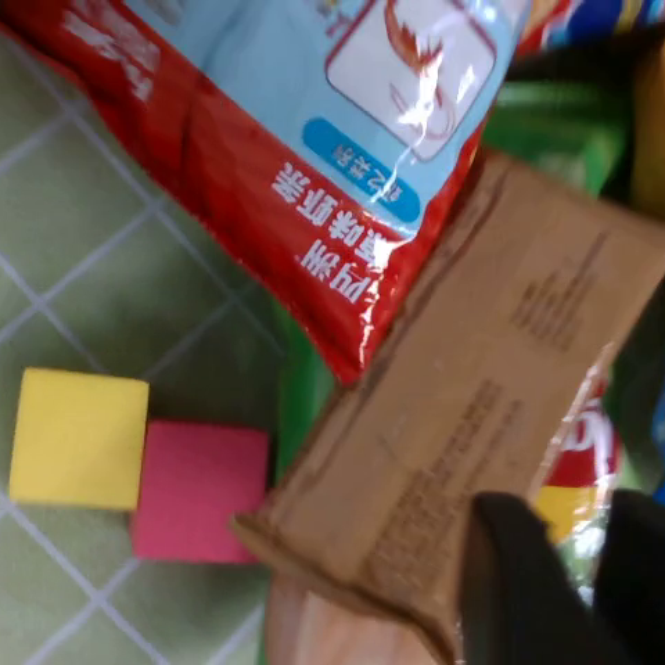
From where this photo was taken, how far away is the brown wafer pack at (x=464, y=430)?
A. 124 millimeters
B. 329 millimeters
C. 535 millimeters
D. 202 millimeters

D

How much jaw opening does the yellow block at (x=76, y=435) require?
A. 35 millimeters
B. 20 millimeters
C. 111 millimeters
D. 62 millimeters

A

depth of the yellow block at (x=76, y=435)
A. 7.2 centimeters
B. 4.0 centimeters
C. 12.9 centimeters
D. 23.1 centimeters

D

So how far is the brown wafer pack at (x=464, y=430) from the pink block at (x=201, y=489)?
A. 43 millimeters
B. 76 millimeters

B

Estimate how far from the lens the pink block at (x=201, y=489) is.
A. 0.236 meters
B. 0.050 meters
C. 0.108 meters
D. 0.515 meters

A

